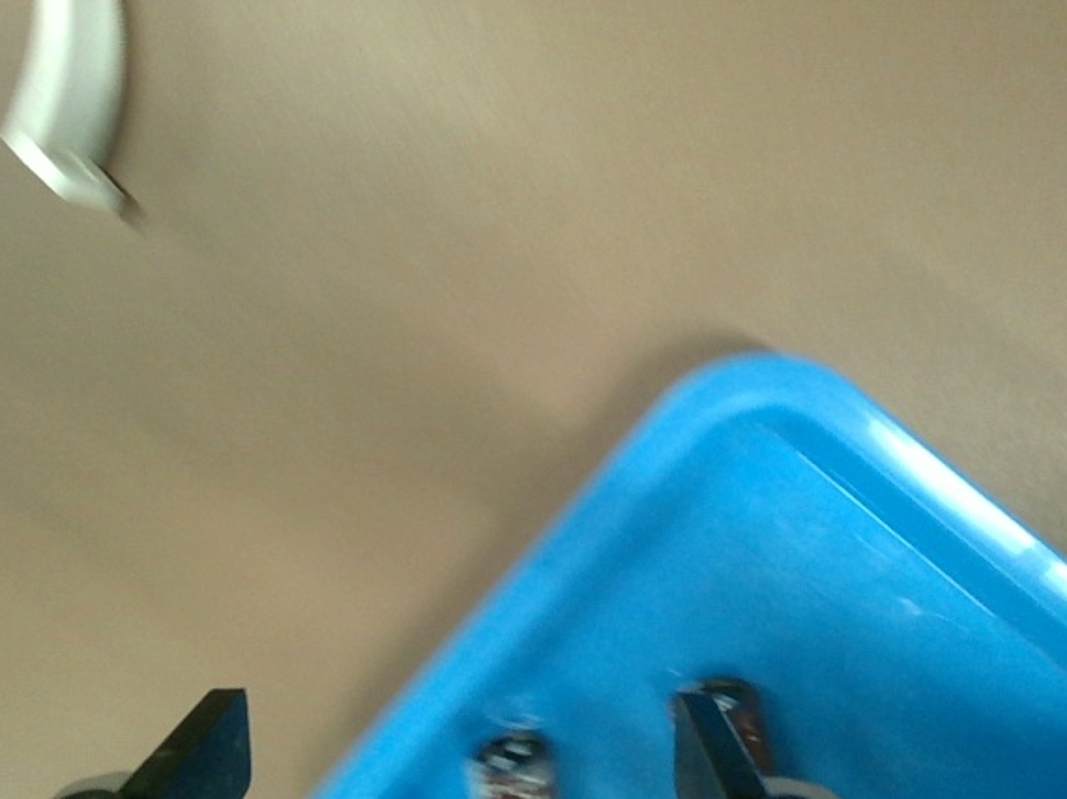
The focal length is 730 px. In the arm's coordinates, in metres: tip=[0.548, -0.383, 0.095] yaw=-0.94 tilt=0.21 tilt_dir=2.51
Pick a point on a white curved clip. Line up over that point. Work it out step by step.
White curved clip: pixel (62, 120)
Where the gripper would land: (518, 621)
Gap right in the image ~ -0.161 m
Gap up in the image ~ 0.167 m
Image right, in the arm's axes = (cos(yaw), sin(yaw)) = (cos(-0.94), sin(-0.94)) = (0.590, -0.808)
Image up, in the arm's axes = (-sin(yaw), cos(yaw)) = (0.808, 0.590)
Move = gap right * image right + gap up * image up = -0.161 * (0.590, -0.808) + 0.167 * (0.808, 0.590) = (0.040, 0.229) m
Goal = tip + move = (0.548, -0.383) + (0.040, 0.229) = (0.588, -0.154) m
Distance to move = sqrt(0.040**2 + 0.229**2) = 0.232 m
Lined up before moving (within 0.02 m)? 0.232 >= 0.02, so no
